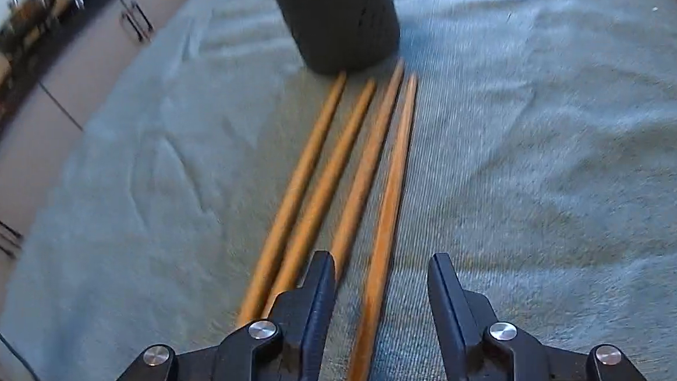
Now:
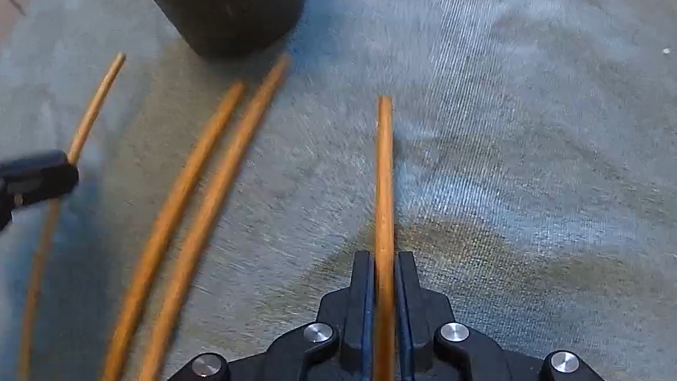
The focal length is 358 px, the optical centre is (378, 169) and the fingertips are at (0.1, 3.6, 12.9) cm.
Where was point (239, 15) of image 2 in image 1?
[356, 35]
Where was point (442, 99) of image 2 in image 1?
[520, 64]
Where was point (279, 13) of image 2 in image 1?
[390, 31]
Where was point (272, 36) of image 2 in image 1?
[386, 50]
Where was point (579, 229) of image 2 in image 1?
[643, 115]
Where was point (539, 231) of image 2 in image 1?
[617, 119]
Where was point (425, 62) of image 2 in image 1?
[500, 48]
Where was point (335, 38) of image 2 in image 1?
[432, 46]
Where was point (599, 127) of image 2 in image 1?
[628, 58]
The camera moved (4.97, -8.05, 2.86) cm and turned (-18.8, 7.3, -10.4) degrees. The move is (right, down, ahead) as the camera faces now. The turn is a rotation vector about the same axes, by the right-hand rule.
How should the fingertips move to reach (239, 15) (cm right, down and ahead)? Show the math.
In image 1: (356, 35)
Lens distortion: significant, but it mostly cancels in the depth
Without the rotation = (356, 35) rotated by (18.8, -7.3, 10.4) degrees = (342, -134)
Parallax in y = -134 − 15 = -149 px
Pixels from centre = -134 − 169 = -303 px
Depth = (focal length × move down − pixels from centre × move ahead) / parallax = (358 × (-8.05) − (-303) × 2.86) / (-149) = (-2881.9 − (-866.58)) / (-149) = -2015.32 / (-149) = 13.5 cm
Right of the camera ≈ -5.9 cm
Down from the camera ≈ -6.6 cm
From the fingertips = (right, down, depth) − fingertips = (-5.9, -6.6, 13.5) − (0.1, 3.6, 12.9) = (-6.0, -10.2, 0.6) cm
Between the fingers? no
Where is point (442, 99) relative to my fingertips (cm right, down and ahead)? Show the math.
In image 1: (520, 64)
Lens distortion: significant, but it mostly cancels in the depth
Without the rotation = (520, 64) rotated by (18.8, -7.3, 10.4) degrees = (516, -44)
Parallax in y = -44 − 99 = -143 px
Pixels from centre = -44 − 169 = -213 px
Depth = (focal length × move down − pixels from centre × move ahead) / parallax = (358 × (-8.05) − (-213) × 2.86) / (-143) = (-2881.9 − (-609.18)) / (-143) = -2272.72 / (-143) = 15.9 cm
Right of the camera = (x − centre x) × depth / focal length = (442 − 378) × 15.9 / 358 = 2.8 cm
Down from the camera = (y − centre y) × depth / focal length = (99 − 169) × 15.9 / 358 = -3.1 cm
From the fingertips = (right, down, depth) − fingertips = (2.8, -3.1, 15.9) − (0.1, 3.6, 12.9) = (2.7, -6.7, 3.0) cm
Between the fingers? no
